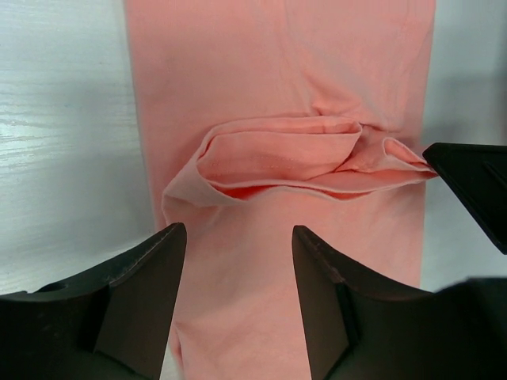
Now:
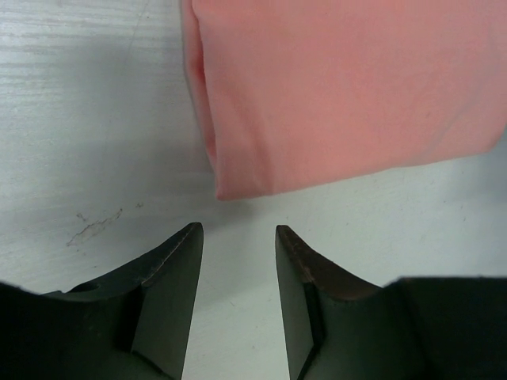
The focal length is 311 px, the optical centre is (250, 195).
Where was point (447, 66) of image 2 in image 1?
hidden
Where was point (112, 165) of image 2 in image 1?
out of view
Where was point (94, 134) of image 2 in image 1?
out of view
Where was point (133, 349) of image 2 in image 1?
on the gripper
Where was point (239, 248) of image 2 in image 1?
out of view
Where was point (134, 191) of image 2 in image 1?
out of view
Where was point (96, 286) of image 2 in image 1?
on the gripper
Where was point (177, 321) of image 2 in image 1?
on the gripper
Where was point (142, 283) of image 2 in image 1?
on the gripper
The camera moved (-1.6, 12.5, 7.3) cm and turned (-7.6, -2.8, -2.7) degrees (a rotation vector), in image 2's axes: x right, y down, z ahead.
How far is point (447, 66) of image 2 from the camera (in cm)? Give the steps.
Match in image 1: hidden, so can't triangulate
Estimated depth ≈ 18.1 cm
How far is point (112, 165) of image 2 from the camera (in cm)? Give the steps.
Match in image 1: out of view, so can't triangulate
Estimated depth ≈ 13.9 cm
